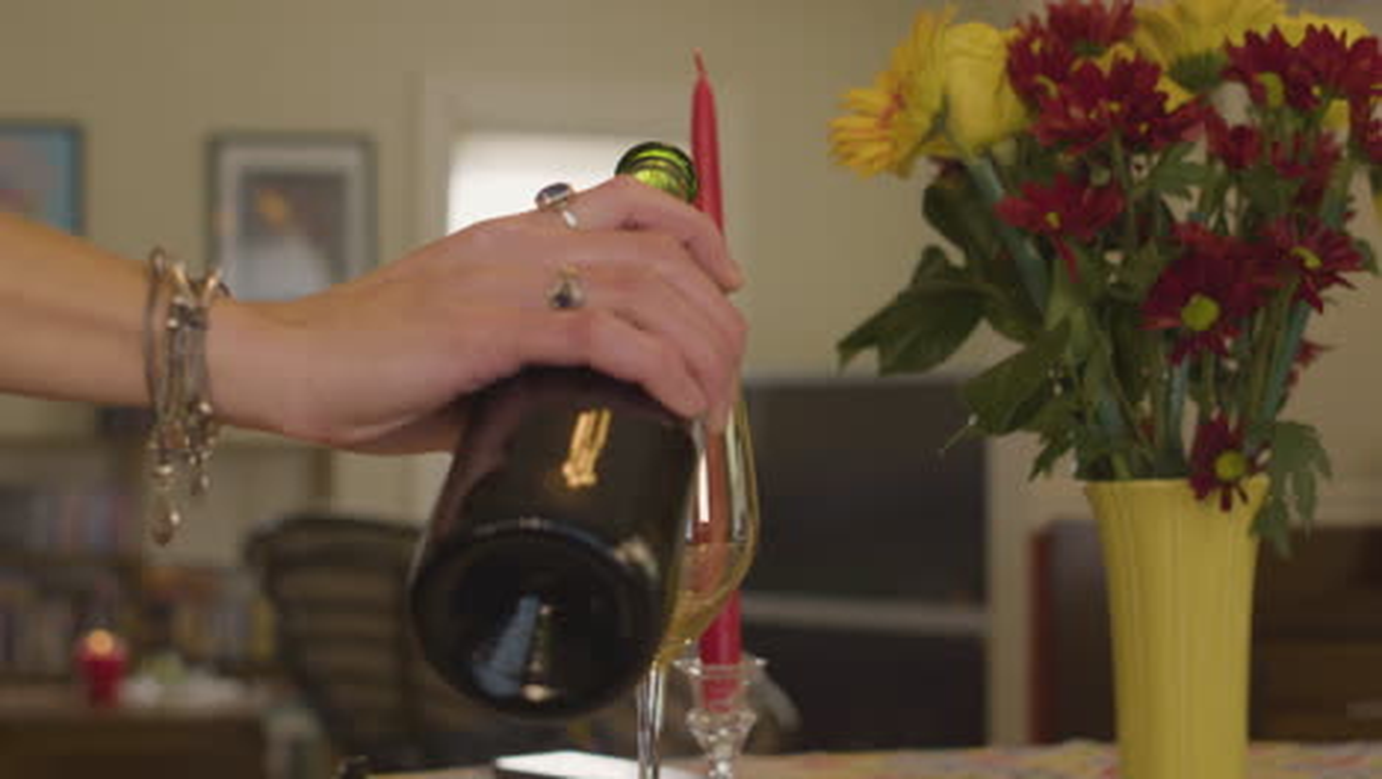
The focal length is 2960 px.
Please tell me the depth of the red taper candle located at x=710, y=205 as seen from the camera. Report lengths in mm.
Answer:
approx. 1231 mm
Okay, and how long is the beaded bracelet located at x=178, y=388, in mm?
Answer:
approx. 98 mm
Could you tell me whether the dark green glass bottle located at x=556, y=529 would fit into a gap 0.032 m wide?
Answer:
nope
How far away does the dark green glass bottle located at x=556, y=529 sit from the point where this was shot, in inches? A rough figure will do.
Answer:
approx. 34 in
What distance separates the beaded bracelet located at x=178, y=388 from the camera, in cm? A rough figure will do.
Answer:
approx. 104 cm
